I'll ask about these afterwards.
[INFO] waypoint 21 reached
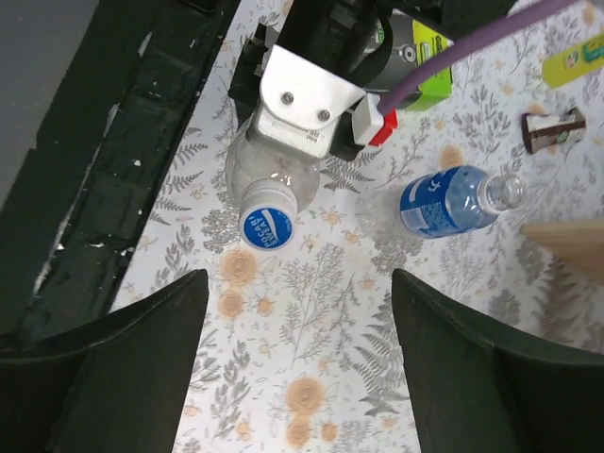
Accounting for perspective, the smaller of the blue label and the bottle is the blue label.
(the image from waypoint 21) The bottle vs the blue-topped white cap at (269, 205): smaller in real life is the blue-topped white cap.
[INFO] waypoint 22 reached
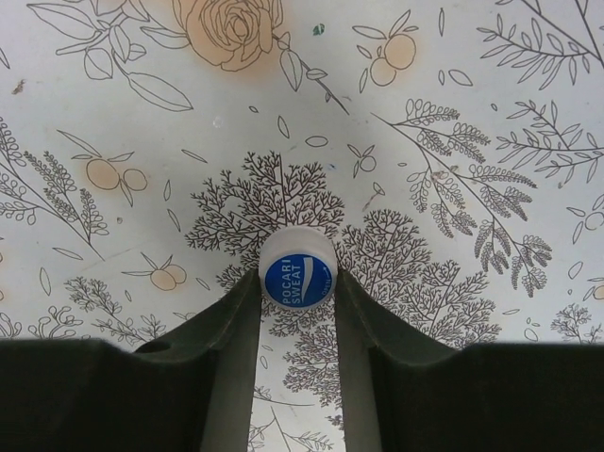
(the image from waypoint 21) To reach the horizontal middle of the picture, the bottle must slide left.
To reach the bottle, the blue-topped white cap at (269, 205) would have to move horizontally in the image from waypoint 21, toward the right.
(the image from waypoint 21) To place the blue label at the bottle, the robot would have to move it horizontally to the right in the image.
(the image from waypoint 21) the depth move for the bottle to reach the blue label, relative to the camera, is closer
